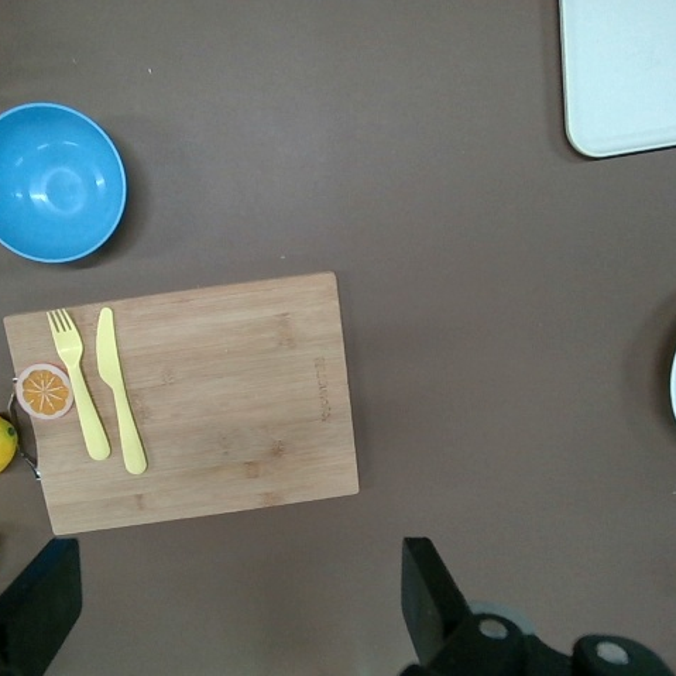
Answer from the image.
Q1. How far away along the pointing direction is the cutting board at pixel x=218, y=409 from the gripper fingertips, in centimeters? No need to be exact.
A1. About 39 centimeters.

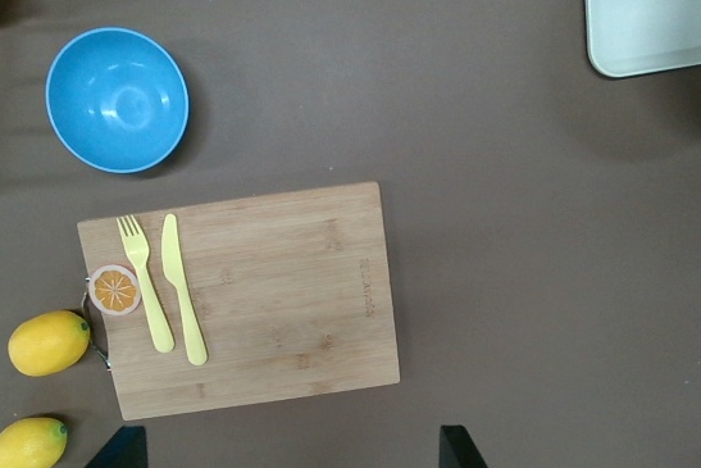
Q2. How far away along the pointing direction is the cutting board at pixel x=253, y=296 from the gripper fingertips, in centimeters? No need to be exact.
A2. About 39 centimeters.

